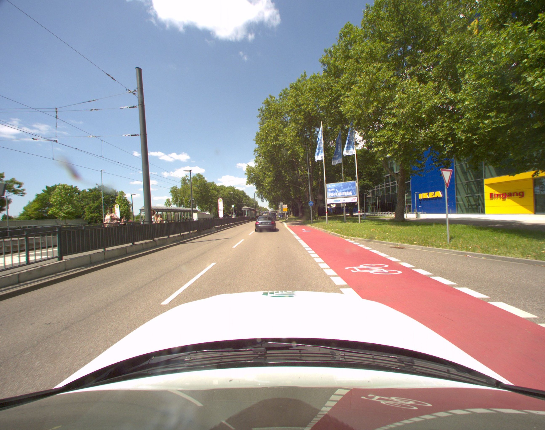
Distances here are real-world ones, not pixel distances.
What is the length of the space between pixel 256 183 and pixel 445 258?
150ft

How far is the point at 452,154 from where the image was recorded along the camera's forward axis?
15343 millimetres

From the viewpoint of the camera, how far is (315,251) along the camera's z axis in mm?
8069

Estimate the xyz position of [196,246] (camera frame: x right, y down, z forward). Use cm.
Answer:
(-392, 161, 1005)

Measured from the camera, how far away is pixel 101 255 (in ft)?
22.0

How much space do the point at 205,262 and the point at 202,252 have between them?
2.07 m

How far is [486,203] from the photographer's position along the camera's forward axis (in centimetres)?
2954

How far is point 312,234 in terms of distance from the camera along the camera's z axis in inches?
570

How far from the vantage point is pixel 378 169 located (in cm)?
4424

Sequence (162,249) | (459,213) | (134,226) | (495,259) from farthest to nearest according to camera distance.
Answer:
(459,213) → (162,249) → (134,226) → (495,259)

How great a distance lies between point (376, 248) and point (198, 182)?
77.5 meters

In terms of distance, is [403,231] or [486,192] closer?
[403,231]

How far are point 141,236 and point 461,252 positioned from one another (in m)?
12.5

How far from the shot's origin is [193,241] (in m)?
12.0

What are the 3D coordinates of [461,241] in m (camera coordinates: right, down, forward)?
(7.51, 1.10, 8.27)

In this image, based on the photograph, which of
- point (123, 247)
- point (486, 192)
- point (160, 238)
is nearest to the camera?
point (123, 247)

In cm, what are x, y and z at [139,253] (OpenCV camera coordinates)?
(-536, 154, 801)

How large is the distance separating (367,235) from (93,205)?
8893cm

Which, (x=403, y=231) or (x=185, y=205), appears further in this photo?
(x=185, y=205)

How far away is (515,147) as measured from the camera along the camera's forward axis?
390 inches

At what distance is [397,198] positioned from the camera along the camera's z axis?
20.3 metres

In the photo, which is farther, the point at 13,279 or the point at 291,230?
the point at 291,230

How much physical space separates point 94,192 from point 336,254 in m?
93.9
